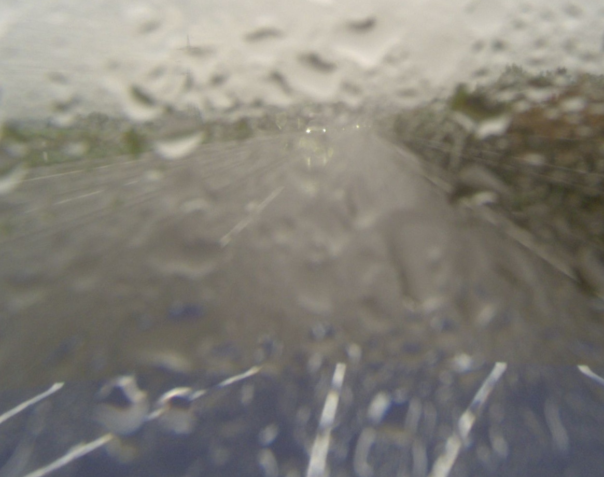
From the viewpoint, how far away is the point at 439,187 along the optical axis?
11.3m

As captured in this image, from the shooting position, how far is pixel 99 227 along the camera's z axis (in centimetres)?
839

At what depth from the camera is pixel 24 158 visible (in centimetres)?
2419

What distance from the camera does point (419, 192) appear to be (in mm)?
10395

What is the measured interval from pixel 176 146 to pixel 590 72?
52064mm

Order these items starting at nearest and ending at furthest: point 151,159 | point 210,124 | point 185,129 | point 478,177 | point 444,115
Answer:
point 478,177 < point 444,115 < point 151,159 < point 185,129 < point 210,124

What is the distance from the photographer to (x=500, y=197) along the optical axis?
10621mm

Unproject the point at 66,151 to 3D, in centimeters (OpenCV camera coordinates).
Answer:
(-1354, -515, 2812)

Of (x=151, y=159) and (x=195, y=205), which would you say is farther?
(x=151, y=159)

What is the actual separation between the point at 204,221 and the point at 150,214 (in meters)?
1.39

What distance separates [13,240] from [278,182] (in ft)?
22.3

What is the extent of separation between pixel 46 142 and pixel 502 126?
2570 cm

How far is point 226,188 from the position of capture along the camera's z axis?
1220 centimetres

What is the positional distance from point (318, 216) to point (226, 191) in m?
4.57

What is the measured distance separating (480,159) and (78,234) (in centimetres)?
868

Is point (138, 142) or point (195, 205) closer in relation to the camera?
point (195, 205)

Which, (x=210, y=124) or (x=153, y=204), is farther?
(x=210, y=124)

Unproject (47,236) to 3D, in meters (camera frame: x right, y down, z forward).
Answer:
(-3.95, -0.11, 7.97)

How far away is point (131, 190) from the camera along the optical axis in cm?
1273

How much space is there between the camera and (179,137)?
45.8 meters

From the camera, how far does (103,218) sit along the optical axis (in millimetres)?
9235

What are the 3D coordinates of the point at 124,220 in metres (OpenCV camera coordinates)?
(-3.20, -0.40, 9.02)

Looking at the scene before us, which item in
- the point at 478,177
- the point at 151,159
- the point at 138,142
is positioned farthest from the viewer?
the point at 138,142
